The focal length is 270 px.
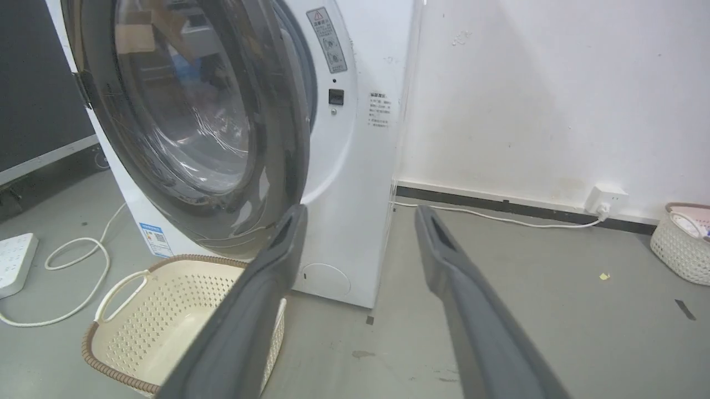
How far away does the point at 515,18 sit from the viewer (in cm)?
69.7

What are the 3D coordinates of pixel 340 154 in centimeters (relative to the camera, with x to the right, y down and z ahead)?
(-2.0, -7.0, 44.1)

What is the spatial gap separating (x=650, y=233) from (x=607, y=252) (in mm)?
247

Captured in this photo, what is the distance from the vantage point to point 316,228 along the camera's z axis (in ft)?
1.706

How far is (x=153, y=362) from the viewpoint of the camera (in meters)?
0.514

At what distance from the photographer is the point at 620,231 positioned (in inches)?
35.94

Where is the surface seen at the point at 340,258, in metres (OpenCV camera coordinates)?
(-0.025, 0.123, 0.548)

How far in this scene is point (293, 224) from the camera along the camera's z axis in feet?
0.328

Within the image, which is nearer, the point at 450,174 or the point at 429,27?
the point at 429,27

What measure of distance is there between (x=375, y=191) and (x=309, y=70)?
8.18 inches

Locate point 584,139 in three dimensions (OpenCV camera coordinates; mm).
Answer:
(710, -178, 809)

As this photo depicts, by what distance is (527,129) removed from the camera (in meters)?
0.833

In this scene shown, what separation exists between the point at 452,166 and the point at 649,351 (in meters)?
0.678

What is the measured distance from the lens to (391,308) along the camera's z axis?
2.143 ft

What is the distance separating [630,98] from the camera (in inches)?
28.55

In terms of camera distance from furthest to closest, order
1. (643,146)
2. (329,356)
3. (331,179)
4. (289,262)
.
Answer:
(643,146) > (329,356) > (331,179) > (289,262)

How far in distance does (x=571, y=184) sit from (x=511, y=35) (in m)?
0.526

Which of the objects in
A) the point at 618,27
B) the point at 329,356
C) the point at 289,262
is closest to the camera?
the point at 289,262

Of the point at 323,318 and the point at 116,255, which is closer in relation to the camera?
the point at 323,318

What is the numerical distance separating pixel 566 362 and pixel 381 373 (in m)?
0.395

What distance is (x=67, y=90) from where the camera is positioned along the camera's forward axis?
93.7 cm

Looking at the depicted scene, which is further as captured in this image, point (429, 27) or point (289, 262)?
point (429, 27)

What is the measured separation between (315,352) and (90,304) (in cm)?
55.3
